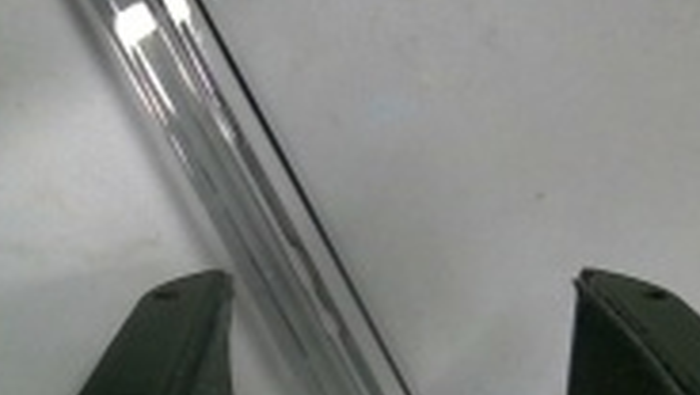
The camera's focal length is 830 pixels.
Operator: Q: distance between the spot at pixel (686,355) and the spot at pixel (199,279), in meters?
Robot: approximately 0.051 meters
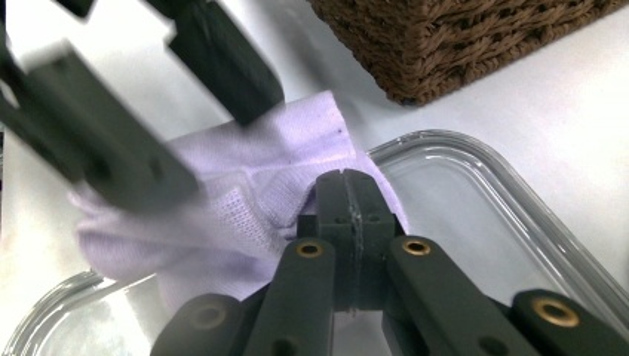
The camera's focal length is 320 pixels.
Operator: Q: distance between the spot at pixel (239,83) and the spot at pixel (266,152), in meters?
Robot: approximately 0.025 meters
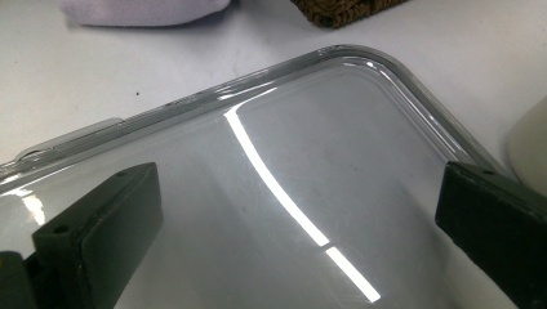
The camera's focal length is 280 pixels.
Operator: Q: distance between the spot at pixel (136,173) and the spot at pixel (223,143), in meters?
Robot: approximately 0.046 meters
